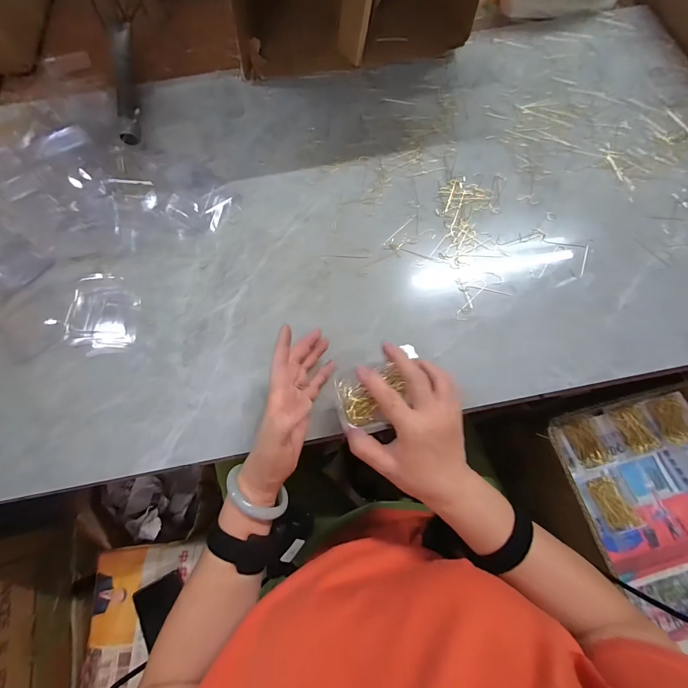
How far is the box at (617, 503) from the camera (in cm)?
51.3
